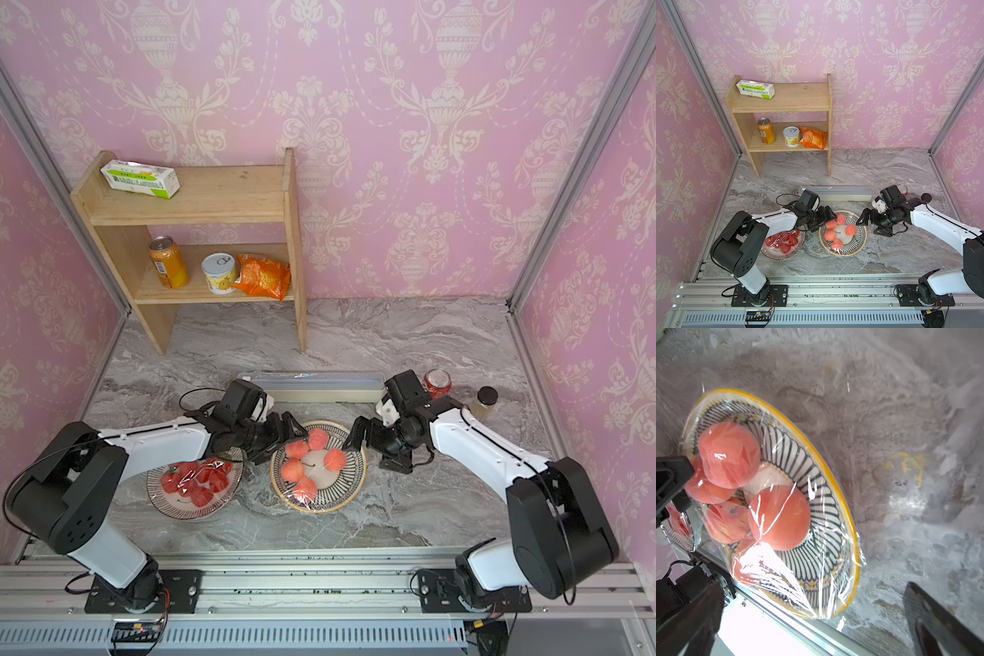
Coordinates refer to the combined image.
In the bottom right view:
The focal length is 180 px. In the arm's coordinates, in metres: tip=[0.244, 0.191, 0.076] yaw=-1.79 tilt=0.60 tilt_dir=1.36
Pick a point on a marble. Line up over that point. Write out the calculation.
Marble: pixel (918, 413)
Spot straight below the gripper: (860, 523)
Offset right in the picture ≈ 0.023 m
Offset up in the picture ≈ 0.078 m
Picture right, in the arm's axes = (cos(yaw), sin(yaw)) = (cos(-1.79), sin(-1.79)) = (-0.217, -0.976)
Picture up, in the arm's axes = (-sin(yaw), cos(yaw)) = (0.976, -0.217)
Move = offset right × picture right + offset up × picture up = 0.023 × (-0.217, -0.976) + 0.078 × (0.976, -0.217) = (0.071, -0.039) m
Target = tip + move = (0.244, 0.191) + (0.071, -0.039) = (0.315, 0.152) m
Length of the move = √(0.071² + (-0.039)²) = 0.081 m
Lined up already (within 0.02 m)? 0.081 ≥ 0.02, so no
